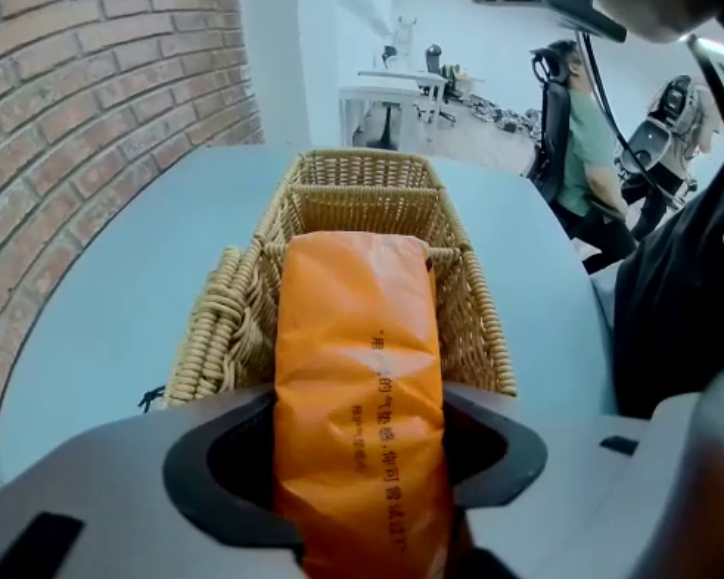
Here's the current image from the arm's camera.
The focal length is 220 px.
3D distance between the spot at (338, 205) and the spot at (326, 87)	92.1 cm
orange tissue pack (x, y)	(357, 379)
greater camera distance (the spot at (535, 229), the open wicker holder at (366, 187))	the spot at (535, 229)
